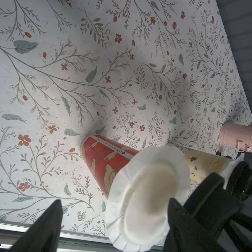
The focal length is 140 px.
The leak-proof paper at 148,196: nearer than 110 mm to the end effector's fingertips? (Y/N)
Y
